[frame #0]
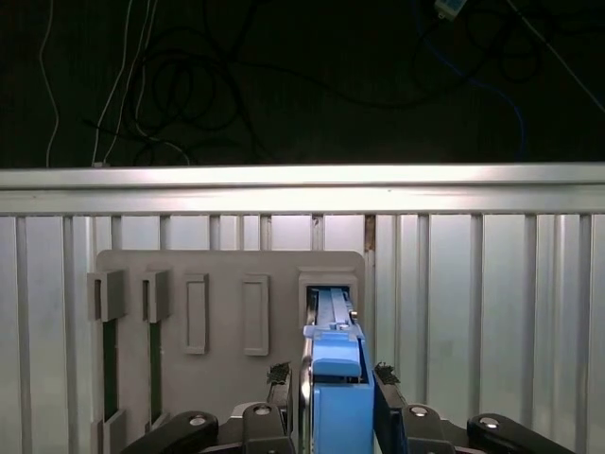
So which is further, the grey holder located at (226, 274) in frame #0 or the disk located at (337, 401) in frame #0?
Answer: The grey holder.
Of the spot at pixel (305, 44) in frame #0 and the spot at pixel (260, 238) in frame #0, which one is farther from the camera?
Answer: The spot at pixel (305, 44) in frame #0.
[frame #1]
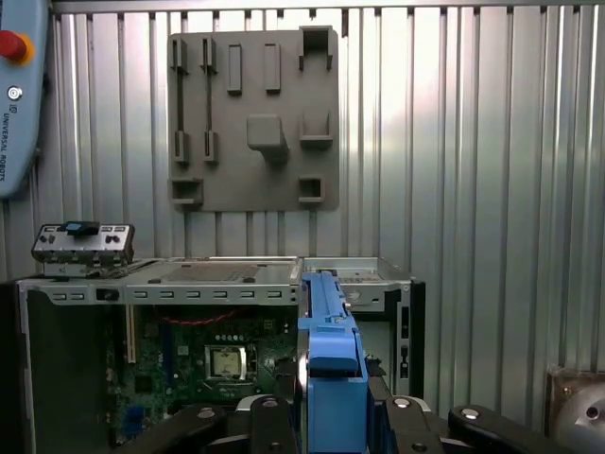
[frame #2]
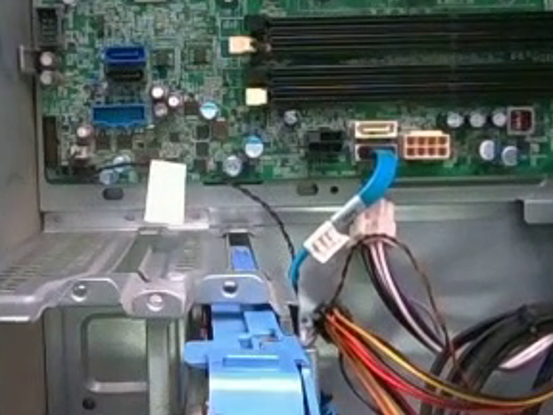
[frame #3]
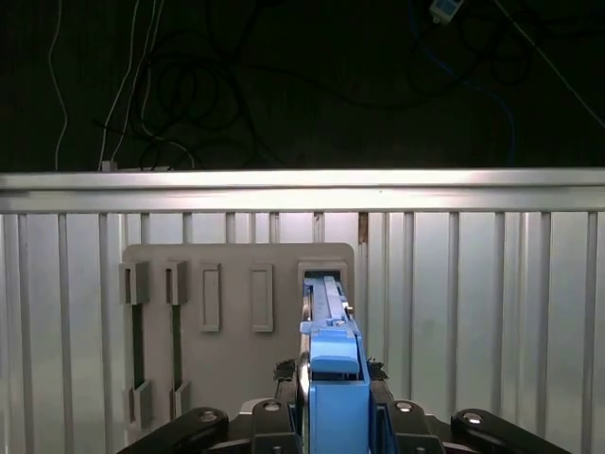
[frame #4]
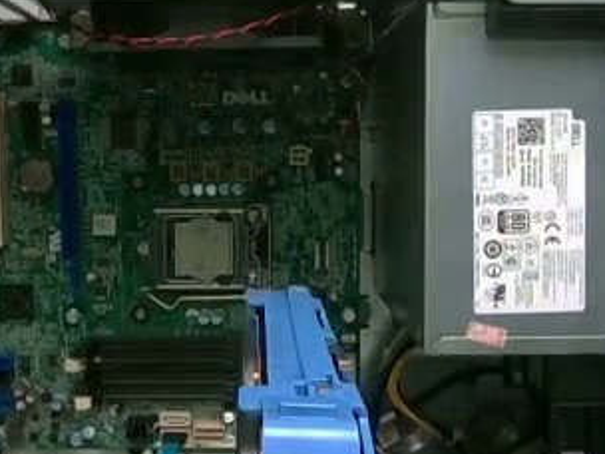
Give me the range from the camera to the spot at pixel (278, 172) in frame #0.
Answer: 28.6 centimeters.
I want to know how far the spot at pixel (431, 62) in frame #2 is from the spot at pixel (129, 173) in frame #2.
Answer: 13.4 centimeters.
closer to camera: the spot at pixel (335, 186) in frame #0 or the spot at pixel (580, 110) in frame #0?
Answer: The spot at pixel (335, 186) in frame #0.
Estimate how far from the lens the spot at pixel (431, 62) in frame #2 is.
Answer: 32.0 centimeters.
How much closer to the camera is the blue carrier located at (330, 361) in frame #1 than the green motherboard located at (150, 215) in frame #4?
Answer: 31.2 centimeters.
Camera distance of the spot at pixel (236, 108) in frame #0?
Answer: 111.7 centimeters.
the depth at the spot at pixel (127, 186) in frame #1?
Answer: 47.3 centimeters.
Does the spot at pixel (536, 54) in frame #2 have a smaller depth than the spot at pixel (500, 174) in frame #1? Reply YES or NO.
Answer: YES.
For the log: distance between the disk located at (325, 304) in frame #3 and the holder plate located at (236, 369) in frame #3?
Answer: 17.9 centimeters.
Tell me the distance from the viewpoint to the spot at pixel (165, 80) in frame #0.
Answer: 113.2 centimeters.
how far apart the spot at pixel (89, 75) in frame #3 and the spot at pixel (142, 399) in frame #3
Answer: 122.3 centimeters.
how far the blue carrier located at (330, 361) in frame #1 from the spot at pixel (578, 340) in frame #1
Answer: 49.1 centimeters.
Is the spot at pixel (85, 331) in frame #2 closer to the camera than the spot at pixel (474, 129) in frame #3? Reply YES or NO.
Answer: YES.
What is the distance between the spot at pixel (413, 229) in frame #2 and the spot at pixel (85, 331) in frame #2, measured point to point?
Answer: 15.3 centimeters.
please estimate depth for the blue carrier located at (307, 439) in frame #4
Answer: 13.8 centimeters.
